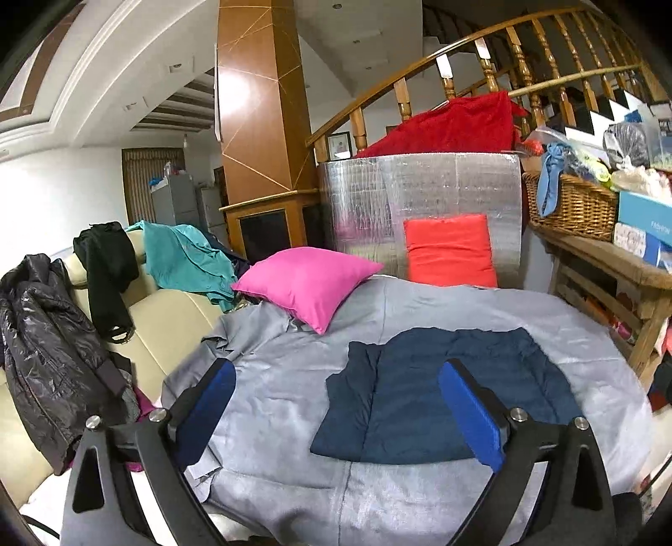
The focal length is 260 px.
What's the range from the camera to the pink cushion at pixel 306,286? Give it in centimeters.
76.3 cm
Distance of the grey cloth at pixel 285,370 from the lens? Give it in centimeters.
62.1 cm
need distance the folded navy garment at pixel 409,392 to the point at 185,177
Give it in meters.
4.758 m
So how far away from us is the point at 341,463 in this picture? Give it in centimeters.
35.3 cm
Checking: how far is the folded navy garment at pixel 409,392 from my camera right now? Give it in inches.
16.0 in
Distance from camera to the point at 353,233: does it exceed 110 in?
Nope
